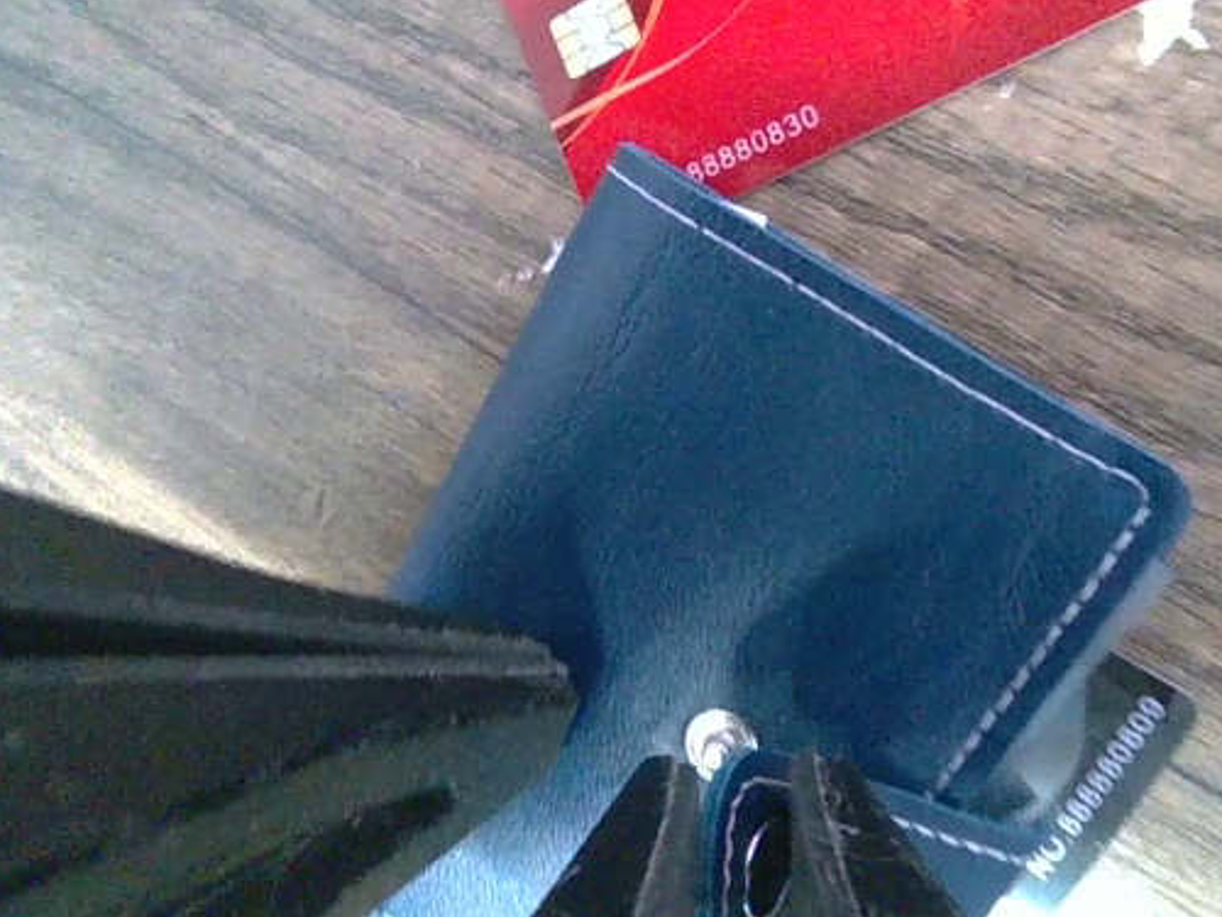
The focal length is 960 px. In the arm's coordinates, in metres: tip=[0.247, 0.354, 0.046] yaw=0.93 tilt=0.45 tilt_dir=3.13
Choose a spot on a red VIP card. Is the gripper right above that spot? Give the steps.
Red VIP card: at (729, 28)
Going straight down, the gripper lands at: (744, 813)
Gap right in the picture ≈ -0.010 m
Gap up in the picture ≈ 0.086 m
Picture right, in the arm's axes = (cos(yaw), sin(yaw)) = (cos(0.93), sin(0.93)) = (0.598, 0.802)
Picture up, in the arm's axes = (-sin(yaw), cos(yaw)) = (-0.802, 0.598)
Move = gap right * picture right + gap up * picture up = -0.010 * (0.598, 0.802) + 0.086 * (-0.802, 0.598) = (-0.075, 0.043) m
Goal = tip + move = (0.247, 0.354) + (-0.075, 0.043) = (0.172, 0.397) m
Length of the move = sqrt((-0.075)^2 + 0.043^2) = 0.086 m
Lined up (within 0.02 m)? 0.086 >= 0.02, so no
